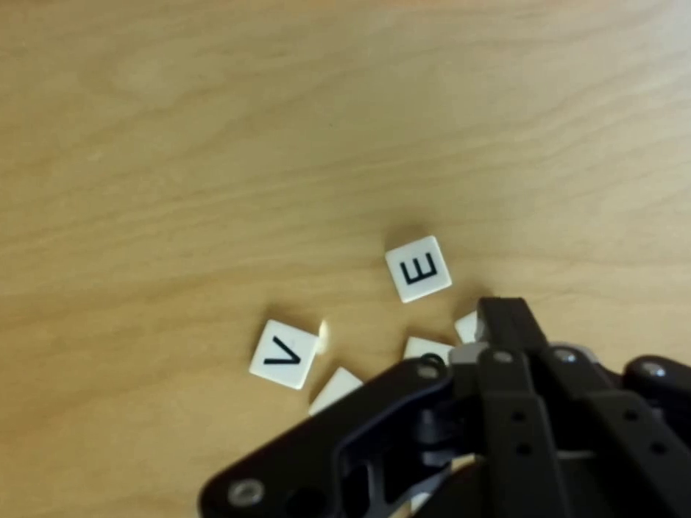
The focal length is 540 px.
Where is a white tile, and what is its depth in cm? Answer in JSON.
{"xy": [416, 260], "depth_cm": 18.5}
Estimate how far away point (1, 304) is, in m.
0.175
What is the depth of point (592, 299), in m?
0.194
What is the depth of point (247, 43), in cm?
18.7
